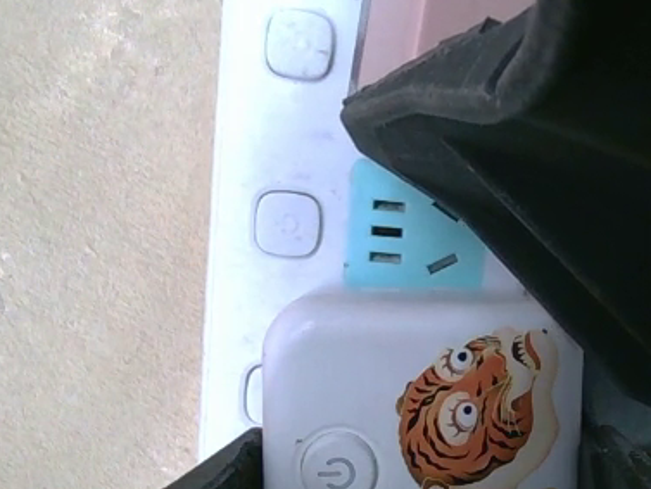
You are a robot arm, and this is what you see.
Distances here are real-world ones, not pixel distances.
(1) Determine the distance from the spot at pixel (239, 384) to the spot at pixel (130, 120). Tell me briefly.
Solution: Roughly 78 millimetres in a straight line.
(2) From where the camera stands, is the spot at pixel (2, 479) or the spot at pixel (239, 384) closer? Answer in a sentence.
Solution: It's the spot at pixel (239, 384).
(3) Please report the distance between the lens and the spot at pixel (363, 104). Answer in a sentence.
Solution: The spot at pixel (363, 104) sits about 136 millimetres away.
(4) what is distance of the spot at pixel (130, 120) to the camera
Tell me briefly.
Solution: Maybe 214 millimetres.
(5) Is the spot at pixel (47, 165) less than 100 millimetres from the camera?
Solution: No
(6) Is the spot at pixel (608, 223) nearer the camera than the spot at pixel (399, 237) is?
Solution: Yes
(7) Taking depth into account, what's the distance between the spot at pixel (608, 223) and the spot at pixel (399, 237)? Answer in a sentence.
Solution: They're about 82 millimetres apart.
